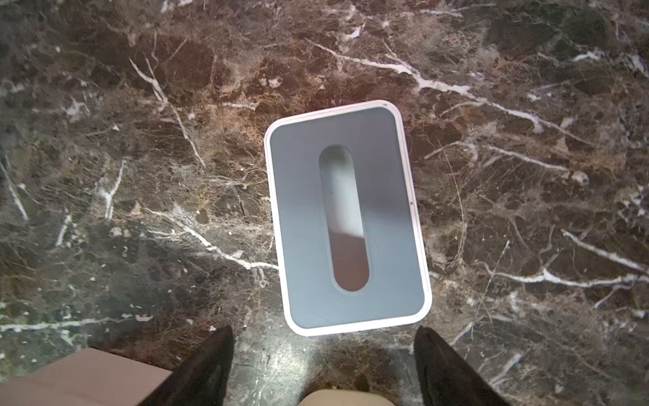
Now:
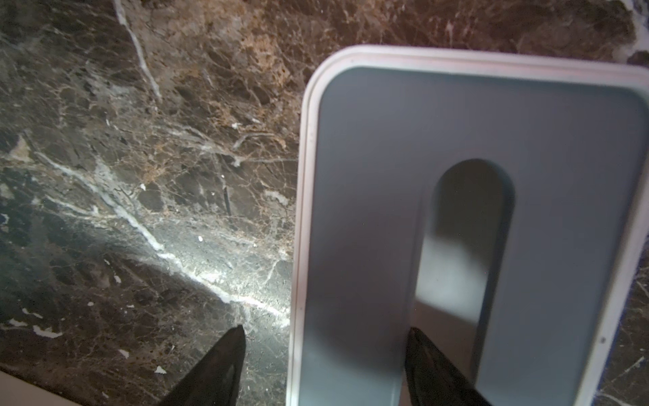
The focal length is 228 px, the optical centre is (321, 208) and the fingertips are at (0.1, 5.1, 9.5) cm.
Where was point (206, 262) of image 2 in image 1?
[234, 246]
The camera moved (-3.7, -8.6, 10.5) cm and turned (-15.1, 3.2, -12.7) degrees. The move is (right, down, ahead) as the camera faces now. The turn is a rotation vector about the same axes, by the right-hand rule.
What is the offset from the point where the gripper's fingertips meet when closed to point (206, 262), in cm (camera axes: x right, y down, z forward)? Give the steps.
In image 1: (234, 246)
Lens distortion: small
Corrected for the turn = (234, 246) rotated by (15.1, -3.2, 12.7) degrees = (219, 164)
Shift in y = 164 - 262 = -98 px
Pixels from centre = 164 - 208 = -44 px
Depth = (focal length * move down - pixels from centre * move ahead) / shift = (228 * (-8.6) - (-44) * 10.5) / (-98) = (-1960.8 - (-462)) / (-98) = -1498.8 / (-98) = 15.3 cm
Right of the camera: about -7.8 cm
Down from the camera: about 3.3 cm
Offset = (right, down, depth) - fingertips = (-7.8, 3.3, 15.3) - (0.1, 5.1, 9.5) = (-7.9, -1.8, 5.8) cm
Between the fingers? no
